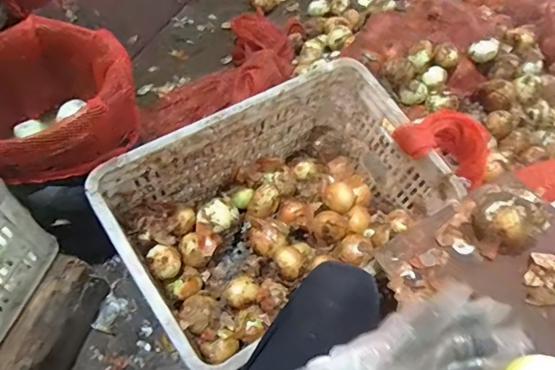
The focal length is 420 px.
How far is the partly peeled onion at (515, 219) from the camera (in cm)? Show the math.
Edge pixels: (471, 223), (550, 223)
Real span ≈ 11.3 cm
Span in the image = 550 - 471 = 79 px
Depth = focal length × real span / span in the image = 420 × 11.3 / 79 = 60.1 cm
